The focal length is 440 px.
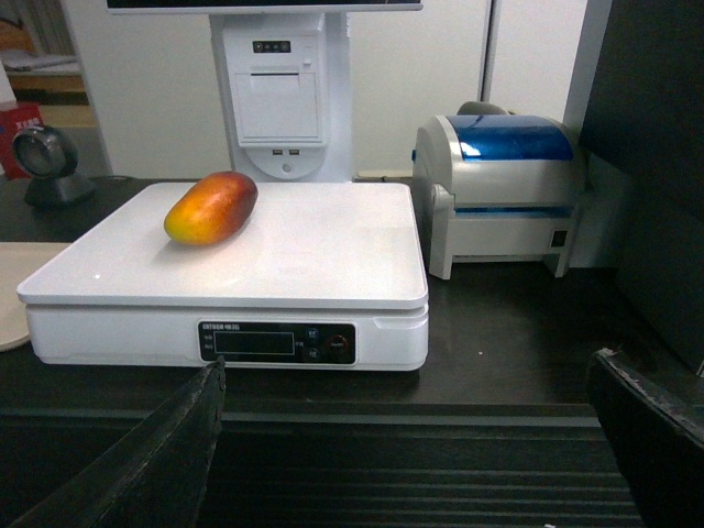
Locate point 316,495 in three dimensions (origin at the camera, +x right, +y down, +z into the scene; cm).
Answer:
(-4.4, 21.7, 43.8)

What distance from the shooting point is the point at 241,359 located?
0.38 meters

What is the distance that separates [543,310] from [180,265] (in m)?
0.38

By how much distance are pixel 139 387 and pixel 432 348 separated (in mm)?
272

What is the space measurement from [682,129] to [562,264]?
0.754 feet

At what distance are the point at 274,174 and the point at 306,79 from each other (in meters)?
0.15

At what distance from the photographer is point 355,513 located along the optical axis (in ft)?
1.48

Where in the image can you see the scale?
(319, 249)

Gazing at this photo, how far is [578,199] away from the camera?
50.3cm

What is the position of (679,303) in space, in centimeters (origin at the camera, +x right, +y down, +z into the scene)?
(30.2, 2.7, 42.3)

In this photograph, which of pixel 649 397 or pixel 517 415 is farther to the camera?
pixel 517 415

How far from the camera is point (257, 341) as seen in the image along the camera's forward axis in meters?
0.37

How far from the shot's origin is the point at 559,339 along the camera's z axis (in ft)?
1.48

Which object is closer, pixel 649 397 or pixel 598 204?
pixel 649 397

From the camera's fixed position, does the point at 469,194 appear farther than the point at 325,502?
Yes

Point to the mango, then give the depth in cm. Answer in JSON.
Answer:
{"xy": [211, 209], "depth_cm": 41.6}

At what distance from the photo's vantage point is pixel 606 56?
1.442 feet

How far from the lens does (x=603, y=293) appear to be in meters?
0.52

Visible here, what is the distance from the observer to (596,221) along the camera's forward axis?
527 mm
